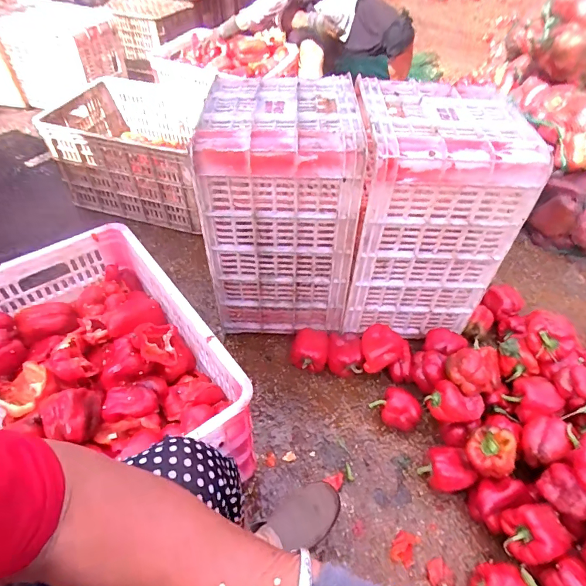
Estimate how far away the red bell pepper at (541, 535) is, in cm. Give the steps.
Edge pixels: (504, 542), (573, 542)
True size: about 11.1 cm
Size in pixels = 573 - 504 = 69 px
Focal length: about 400 px
Distance from the camera = focal length * true size / size in pixels = 400 * 11.1 / 69 = 64.3 cm
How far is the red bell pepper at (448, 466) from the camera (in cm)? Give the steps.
Edge pixels: (419, 471), (476, 472)
True size: about 10.6 cm
Size in pixels = sqrt((476 - 419)^2 + (472 - 471)^2) = 57 px
Distance from the camera = focal length * true size / size in pixels = 400 * 10.6 / 57 = 74.4 cm
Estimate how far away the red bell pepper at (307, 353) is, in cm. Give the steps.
Edge pixels: (309, 328), (309, 372)
True size: about 10.2 cm
Size in pixels = 372 - 328 = 44 px
Distance from the camera = focal length * true size / size in pixels = 400 * 10.2 / 44 = 92.7 cm
